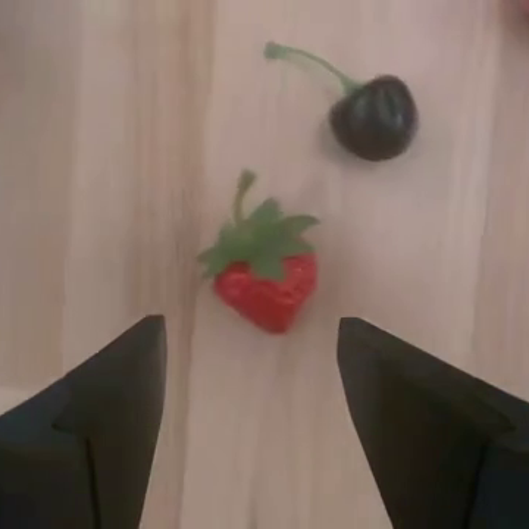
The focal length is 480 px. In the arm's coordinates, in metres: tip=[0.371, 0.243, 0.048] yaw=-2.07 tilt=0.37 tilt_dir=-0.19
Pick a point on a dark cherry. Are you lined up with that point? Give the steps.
Dark cherry: pixel (373, 115)
Going straight down, the gripper lands at: (263, 323)
Offset right in the image ~ 0.032 m
Offset up in the image ~ 0.063 m
Image right, in the arm's axes = (cos(yaw), sin(yaw)) = (cos(-2.07), sin(-2.07)) = (-0.479, -0.878)
Image up, in the arm's axes = (-sin(yaw), cos(yaw)) = (0.878, -0.479)
Move = offset right * image right + offset up * image up = 0.032 * (-0.479, -0.878) + 0.063 * (0.878, -0.479) = (0.040, -0.058) m
Target = tip + move = (0.371, 0.243) + (0.040, -0.058) = (0.411, 0.185) m
Distance to move = sqrt(0.040**2 + (-0.058)**2) = 0.070 m
Lined up (within 0.02 m)? 0.070 >= 0.02, so no
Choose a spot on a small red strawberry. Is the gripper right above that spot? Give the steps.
Small red strawberry: pixel (260, 262)
Going straight down, the gripper lands at: (263, 323)
Offset right in the image ~ -0.001 m
Offset up in the image ~ 0.019 m
Image right, in the arm's axes = (cos(yaw), sin(yaw)) = (cos(-2.07), sin(-2.07)) = (-0.479, -0.878)
Image up, in the arm's axes = (-sin(yaw), cos(yaw)) = (0.878, -0.479)
Move = offset right * image right + offset up * image up = -0.001 * (-0.479, -0.878) + 0.019 * (0.878, -0.479) = (0.017, -0.008) m
Target = tip + move = (0.371, 0.243) + (0.017, -0.008) = (0.388, 0.235) m
Distance to move = sqrt(0.017**2 + (-0.008)**2) = 0.019 m
Lined up (within 0.02 m)? 0.019 < 0.02, so yes
